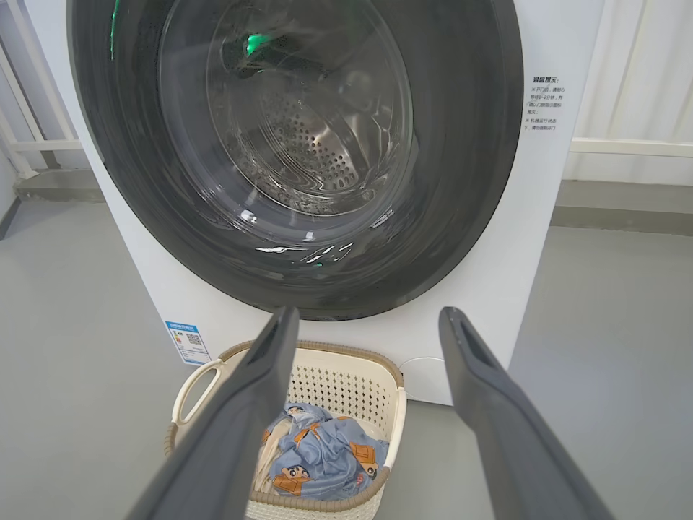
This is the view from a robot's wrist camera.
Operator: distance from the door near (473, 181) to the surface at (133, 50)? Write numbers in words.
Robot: thirty-seven centimetres
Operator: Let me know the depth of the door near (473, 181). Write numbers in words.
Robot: thirty-two centimetres
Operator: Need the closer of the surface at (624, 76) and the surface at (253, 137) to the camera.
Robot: the surface at (253, 137)
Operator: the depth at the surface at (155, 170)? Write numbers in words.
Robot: forty-three centimetres
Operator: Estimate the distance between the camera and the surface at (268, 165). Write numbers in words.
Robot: forty-seven centimetres
